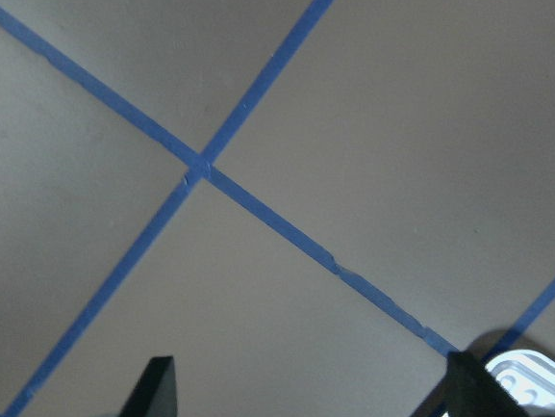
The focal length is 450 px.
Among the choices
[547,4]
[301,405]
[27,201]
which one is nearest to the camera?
[547,4]

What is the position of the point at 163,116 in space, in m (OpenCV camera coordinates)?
(-0.071, -0.058, 0.280)

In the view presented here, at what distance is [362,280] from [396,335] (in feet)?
0.15

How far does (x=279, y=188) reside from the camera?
0.29 meters

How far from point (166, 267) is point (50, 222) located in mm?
81

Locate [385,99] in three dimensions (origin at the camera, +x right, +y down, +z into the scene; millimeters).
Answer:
(67, -67, 277)

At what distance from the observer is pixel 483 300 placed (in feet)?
0.99

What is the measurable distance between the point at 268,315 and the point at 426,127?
0.16m

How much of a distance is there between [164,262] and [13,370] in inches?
5.39

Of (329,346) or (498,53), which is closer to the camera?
(498,53)

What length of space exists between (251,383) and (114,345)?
0.10m

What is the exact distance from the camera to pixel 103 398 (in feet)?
1.04

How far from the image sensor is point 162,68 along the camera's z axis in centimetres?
27.4

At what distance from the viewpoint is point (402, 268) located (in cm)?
29.9

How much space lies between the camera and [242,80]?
0.904ft

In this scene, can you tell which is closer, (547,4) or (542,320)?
(547,4)

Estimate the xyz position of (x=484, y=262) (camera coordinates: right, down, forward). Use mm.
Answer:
(137, 36, 297)

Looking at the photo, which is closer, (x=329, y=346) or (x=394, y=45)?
(x=394, y=45)

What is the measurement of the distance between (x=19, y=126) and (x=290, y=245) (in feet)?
0.62

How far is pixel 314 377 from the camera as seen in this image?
0.32 m

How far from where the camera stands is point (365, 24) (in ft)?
0.88

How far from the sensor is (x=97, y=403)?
1.049 ft

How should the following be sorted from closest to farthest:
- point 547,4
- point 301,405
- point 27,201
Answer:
point 547,4 < point 27,201 < point 301,405
